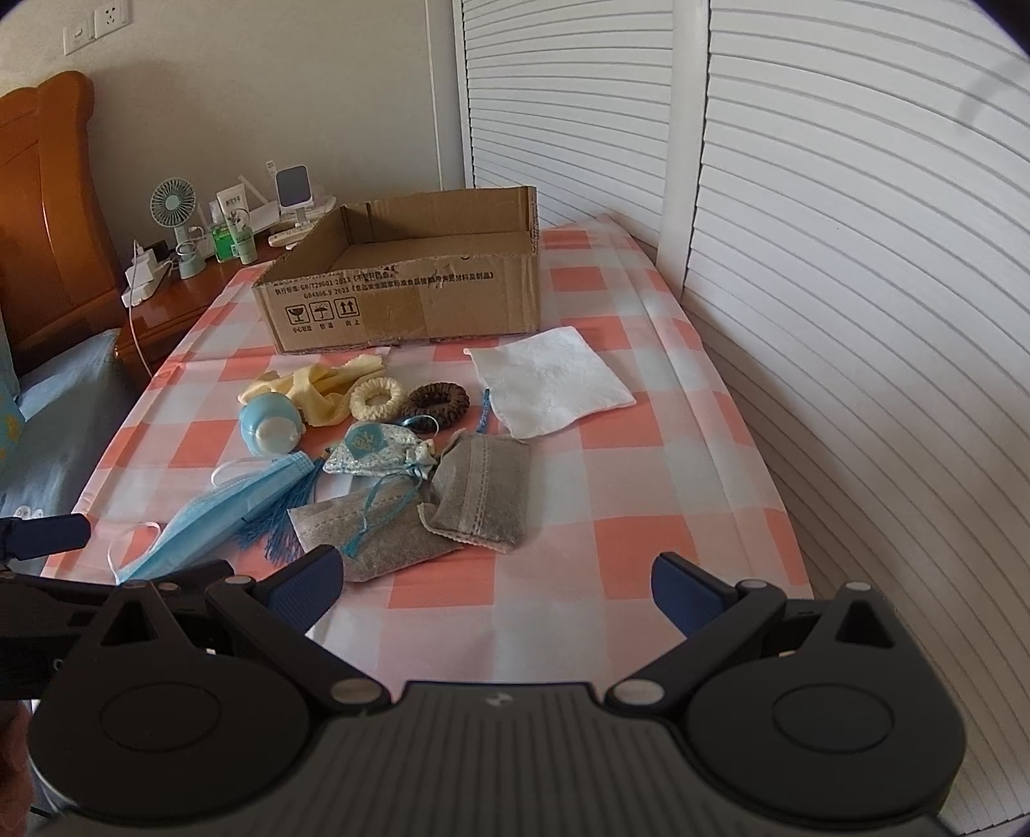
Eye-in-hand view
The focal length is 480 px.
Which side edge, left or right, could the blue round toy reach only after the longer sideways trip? right
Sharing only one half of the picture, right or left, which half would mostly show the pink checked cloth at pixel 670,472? right
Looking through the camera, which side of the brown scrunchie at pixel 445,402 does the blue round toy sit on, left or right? left
